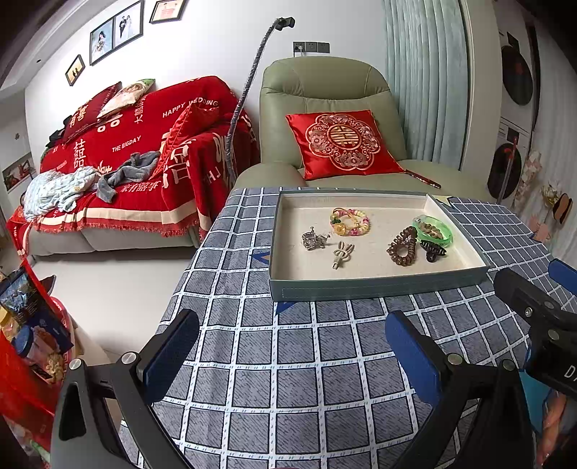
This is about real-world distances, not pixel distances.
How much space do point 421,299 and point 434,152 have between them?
1066 millimetres

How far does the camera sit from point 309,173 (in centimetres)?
80.8

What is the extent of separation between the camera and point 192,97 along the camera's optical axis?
1.084m

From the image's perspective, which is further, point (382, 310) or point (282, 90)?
point (282, 90)

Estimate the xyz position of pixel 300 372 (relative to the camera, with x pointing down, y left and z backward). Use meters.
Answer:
(0.111, -0.008, -0.175)

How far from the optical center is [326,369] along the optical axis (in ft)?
0.574

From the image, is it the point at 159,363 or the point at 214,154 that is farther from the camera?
the point at 214,154

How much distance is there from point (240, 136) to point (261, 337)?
123.6 centimetres

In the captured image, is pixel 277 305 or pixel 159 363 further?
pixel 277 305

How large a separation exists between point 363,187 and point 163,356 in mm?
729

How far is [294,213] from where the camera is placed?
1.248ft

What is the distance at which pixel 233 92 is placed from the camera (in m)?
1.277

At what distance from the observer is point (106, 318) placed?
809 mm

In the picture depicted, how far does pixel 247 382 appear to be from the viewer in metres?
0.169

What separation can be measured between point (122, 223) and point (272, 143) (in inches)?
32.64

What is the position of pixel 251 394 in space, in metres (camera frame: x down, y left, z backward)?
(0.127, 0.034, -0.159)

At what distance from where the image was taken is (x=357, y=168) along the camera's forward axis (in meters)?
0.787

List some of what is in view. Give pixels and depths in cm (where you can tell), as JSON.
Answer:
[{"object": "brown coil hair tie", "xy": [403, 249]}, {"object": "checked tablecloth", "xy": [288, 378], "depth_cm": 17.0}, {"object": "tray", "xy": [379, 284], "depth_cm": 21.7}, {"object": "pale hair clip", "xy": [343, 253], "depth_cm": 28.7}, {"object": "pastel bead bracelet", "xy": [349, 221]}, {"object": "silver brooch", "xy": [315, 239], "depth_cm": 30.1}]
